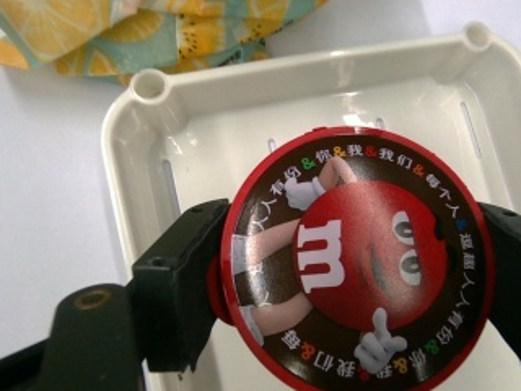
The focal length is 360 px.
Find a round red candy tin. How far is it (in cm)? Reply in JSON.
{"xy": [359, 267], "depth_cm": 8.0}
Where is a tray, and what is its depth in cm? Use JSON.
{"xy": [443, 88], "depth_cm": 21.7}
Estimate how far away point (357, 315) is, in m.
0.08
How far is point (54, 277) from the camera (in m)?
0.17
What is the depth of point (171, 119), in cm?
17.3
